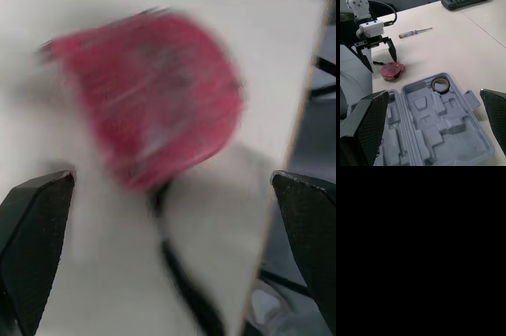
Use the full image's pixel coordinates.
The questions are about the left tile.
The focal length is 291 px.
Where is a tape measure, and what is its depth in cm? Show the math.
Location: (153, 98)
Edges: (117, 22), (196, 164)
Size in pixels = sqrt((196 - 117)^2 + (164 - 22)^2) = 162 px
Real size: about 5.5 cm
Depth = focal length * real size / size in pixels = 291 * 5.5 / 162 = 9.9 cm
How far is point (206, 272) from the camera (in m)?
0.106
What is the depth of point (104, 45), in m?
0.095
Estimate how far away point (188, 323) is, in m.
0.100
